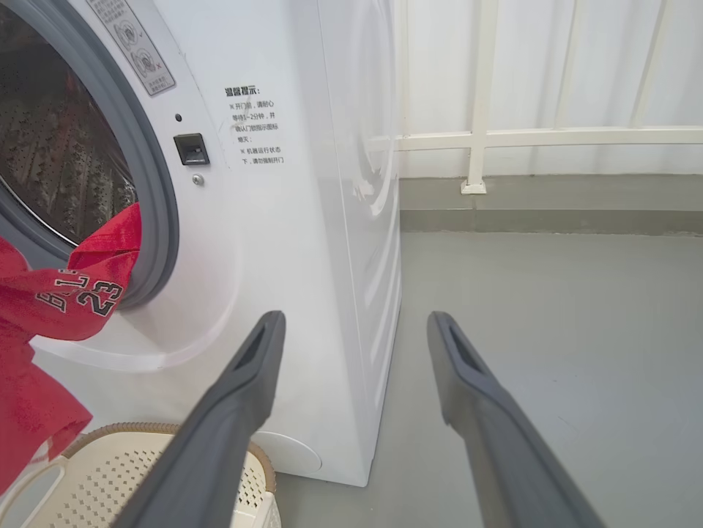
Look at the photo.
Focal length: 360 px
### Say which is more distant from the camera: the point at column 614, row 310 or the point at column 58, row 215.
point at column 614, row 310

### Say which is more distant from the camera: the point at column 265, row 351 or the point at column 643, row 95.
point at column 643, row 95

### Is the point at column 413, row 151 more than 240 cm from where the picture was taken? True or false?
false

### What's the distance from my viewpoint to the point at column 449, row 204 (centimetres)? Round it. Just the number.
95

### camera to the point at column 473, row 90 distance pls
Measure in centimetres. Round it. Just the number.
86

